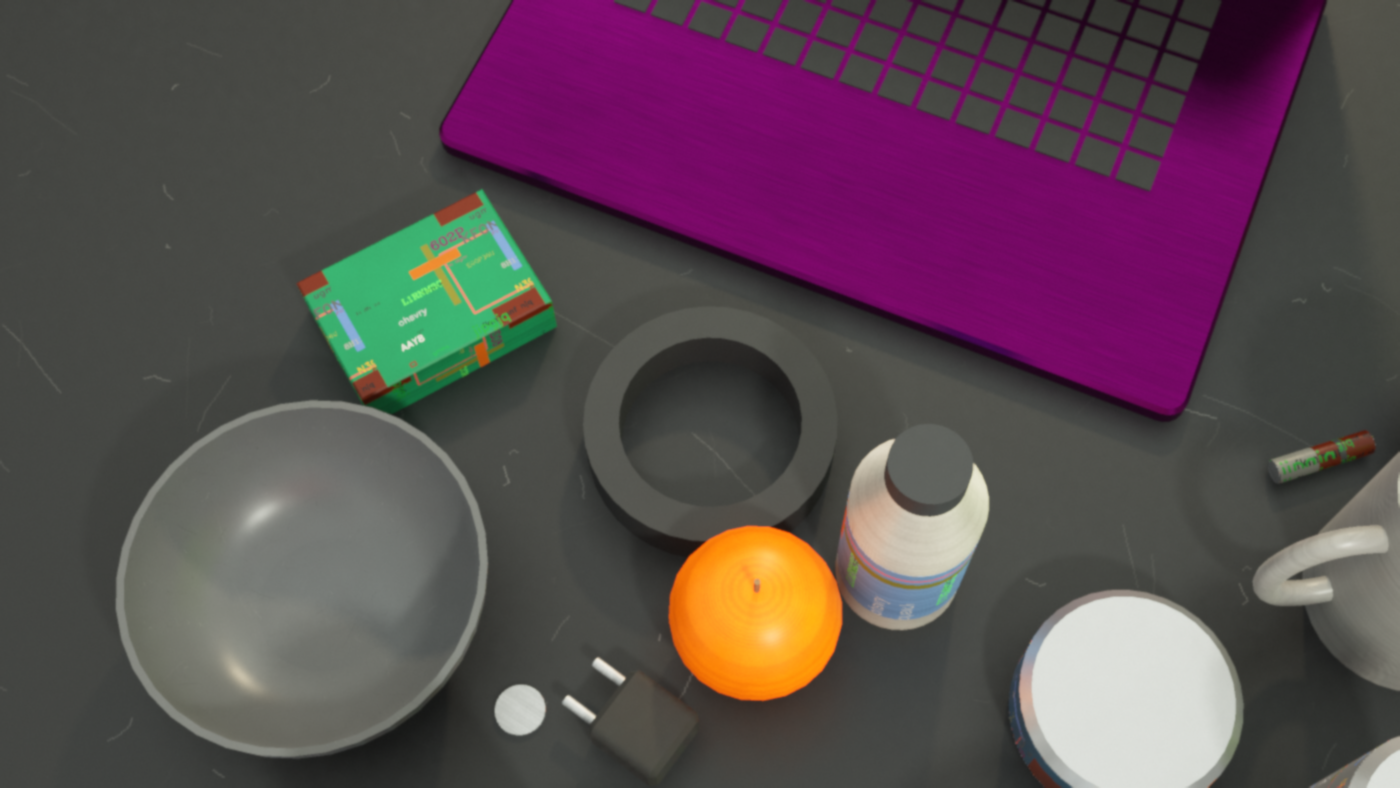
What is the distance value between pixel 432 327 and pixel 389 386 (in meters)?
0.031

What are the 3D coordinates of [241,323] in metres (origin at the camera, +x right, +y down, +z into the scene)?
(-0.203, -0.031, 0.753)

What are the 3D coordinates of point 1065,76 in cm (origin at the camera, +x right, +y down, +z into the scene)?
(16.8, -14.6, 78.4)

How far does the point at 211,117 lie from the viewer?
2.610 feet

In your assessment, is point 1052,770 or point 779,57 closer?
point 1052,770

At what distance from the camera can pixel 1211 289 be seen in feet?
2.431

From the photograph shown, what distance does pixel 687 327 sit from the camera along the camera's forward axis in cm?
72.3

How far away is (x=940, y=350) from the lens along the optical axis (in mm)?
744

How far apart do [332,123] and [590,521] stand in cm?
23.3

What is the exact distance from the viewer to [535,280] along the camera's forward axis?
2.393ft

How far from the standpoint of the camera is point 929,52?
2.592ft

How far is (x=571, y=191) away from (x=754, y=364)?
11.7cm

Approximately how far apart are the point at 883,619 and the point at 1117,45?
11.80 inches

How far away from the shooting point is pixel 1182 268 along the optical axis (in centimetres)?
74.5

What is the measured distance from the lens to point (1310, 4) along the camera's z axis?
800mm

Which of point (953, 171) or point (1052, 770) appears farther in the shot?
point (953, 171)

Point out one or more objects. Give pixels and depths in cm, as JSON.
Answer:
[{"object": "mug", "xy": [1349, 585], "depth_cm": 65.0}, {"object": "can", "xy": [1125, 696], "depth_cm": 64.7}]

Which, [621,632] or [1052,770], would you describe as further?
[621,632]
